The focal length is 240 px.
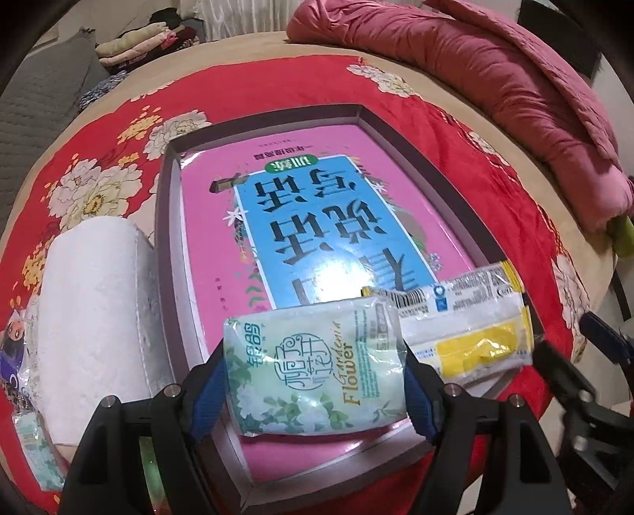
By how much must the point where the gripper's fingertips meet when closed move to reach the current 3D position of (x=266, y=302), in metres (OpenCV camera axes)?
(-0.029, -0.019, 0.017)

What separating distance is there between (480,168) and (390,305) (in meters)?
0.267

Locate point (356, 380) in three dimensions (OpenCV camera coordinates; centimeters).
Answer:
(1.7, 4.2, 9.0)

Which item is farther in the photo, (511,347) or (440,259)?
(440,259)

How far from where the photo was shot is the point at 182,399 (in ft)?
0.220

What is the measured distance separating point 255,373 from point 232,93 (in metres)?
0.427

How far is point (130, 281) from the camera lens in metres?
0.102

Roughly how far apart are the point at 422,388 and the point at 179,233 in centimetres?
18.7

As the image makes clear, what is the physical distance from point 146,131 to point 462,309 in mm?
460

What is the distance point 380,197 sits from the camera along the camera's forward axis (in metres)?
0.195

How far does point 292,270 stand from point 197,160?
0.159 metres

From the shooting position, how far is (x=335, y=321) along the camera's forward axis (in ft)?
0.316

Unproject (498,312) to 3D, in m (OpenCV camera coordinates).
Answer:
(0.113, 0.022, 0.117)

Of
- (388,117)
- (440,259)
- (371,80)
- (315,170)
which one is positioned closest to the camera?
(440,259)

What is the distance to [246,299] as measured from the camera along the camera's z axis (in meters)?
0.148

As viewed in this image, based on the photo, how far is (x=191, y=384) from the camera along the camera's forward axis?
0.075 m

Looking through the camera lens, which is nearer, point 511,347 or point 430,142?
point 511,347

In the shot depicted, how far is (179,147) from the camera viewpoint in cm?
19.4

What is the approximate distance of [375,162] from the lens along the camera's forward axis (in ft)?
0.715

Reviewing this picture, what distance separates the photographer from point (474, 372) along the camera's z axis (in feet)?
0.366

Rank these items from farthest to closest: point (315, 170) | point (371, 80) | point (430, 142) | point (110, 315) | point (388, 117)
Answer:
point (371, 80), point (388, 117), point (430, 142), point (315, 170), point (110, 315)

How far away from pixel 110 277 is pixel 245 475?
4.96 inches

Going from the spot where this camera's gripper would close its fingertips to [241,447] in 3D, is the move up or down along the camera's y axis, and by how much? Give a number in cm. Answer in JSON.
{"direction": "down", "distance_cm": 5.9}

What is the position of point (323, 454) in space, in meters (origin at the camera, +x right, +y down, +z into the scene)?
(0.005, 0.096, 0.106)

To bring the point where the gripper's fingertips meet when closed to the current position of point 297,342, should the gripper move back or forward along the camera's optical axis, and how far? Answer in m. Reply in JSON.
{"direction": "back", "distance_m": 0.035}

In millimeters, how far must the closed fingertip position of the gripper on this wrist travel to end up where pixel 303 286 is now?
37
